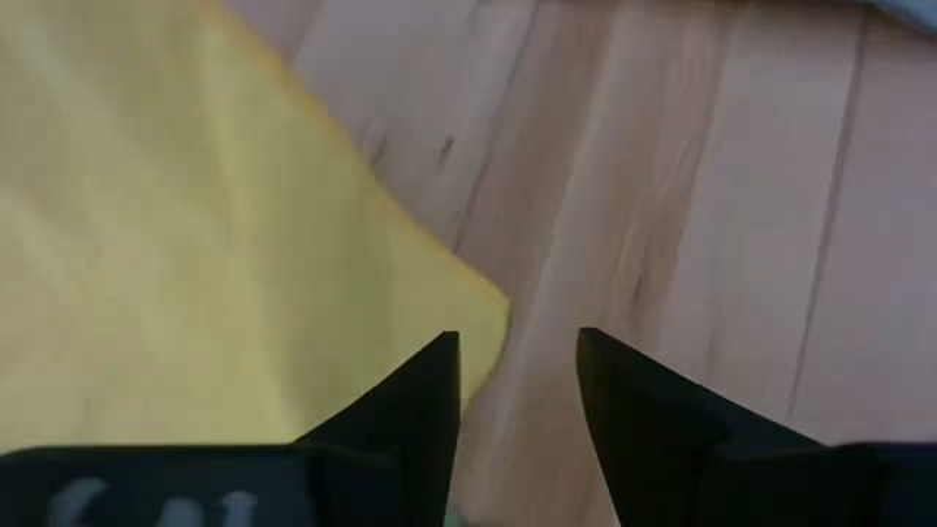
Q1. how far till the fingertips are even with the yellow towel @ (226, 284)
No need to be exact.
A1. Approx. 7 centimetres.

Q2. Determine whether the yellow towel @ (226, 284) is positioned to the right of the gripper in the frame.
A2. No.

